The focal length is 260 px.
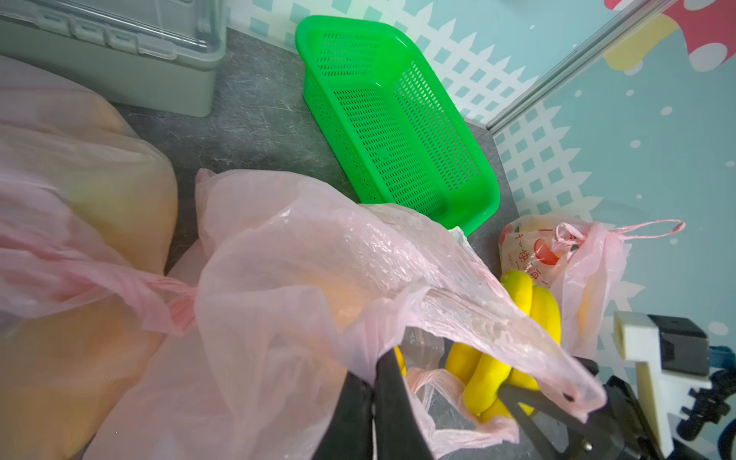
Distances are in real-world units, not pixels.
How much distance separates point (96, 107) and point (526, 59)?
0.77 m

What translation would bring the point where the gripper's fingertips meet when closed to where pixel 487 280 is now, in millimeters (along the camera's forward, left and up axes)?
(64, -72, 17)

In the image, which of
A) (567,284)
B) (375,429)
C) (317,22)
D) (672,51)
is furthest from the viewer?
(672,51)

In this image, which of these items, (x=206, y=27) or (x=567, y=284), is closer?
(x=206, y=27)

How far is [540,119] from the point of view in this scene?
27.58 inches

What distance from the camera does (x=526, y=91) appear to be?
0.70 m

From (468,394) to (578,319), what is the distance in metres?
0.31

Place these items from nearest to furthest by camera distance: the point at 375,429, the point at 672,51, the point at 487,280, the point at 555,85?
the point at 375,429 → the point at 487,280 → the point at 672,51 → the point at 555,85

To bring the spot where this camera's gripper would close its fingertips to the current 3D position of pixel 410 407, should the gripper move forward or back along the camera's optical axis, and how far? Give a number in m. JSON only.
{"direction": "back", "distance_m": 0.029}

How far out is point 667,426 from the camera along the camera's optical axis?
18.9 cm

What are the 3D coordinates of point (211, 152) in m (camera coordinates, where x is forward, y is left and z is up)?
(0.330, 0.206, 0.084)

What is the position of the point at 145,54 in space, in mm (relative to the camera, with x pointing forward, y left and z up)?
(232, 205, 142)

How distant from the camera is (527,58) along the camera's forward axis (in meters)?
0.61

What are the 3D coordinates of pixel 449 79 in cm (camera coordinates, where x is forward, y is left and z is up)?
(63.4, -19.3, 33.1)

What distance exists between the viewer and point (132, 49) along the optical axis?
22.0 cm

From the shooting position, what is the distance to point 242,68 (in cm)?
39.8

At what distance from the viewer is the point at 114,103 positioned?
28.7 centimetres

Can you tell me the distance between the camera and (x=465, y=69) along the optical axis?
61.7 centimetres

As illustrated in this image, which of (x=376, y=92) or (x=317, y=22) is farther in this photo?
(x=376, y=92)

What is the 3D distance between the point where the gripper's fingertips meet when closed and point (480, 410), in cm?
22.0

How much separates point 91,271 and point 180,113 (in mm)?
270

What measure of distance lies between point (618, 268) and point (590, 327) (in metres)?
0.10

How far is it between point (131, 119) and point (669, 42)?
0.91 metres

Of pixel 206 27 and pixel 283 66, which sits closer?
pixel 206 27

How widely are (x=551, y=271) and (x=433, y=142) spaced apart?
0.31m

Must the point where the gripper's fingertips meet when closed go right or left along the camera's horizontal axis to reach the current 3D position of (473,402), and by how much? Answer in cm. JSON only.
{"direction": "right", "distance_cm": 9.9}

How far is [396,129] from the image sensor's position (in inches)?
21.03
